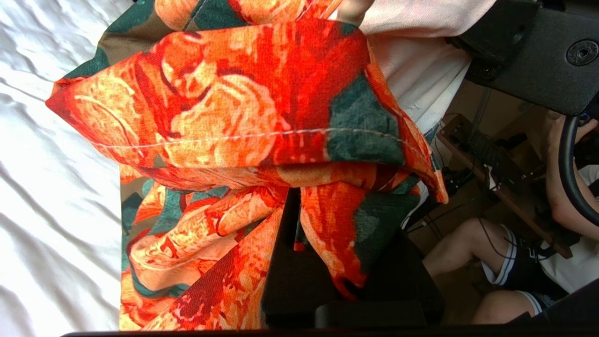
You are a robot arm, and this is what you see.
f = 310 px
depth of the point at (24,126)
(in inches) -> 16.6 in
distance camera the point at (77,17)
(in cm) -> 63.0 cm
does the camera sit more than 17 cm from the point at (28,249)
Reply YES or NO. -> YES
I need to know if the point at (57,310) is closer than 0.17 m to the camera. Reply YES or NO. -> NO
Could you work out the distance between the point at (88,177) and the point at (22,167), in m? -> 0.071 m
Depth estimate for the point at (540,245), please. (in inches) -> 40.7 in
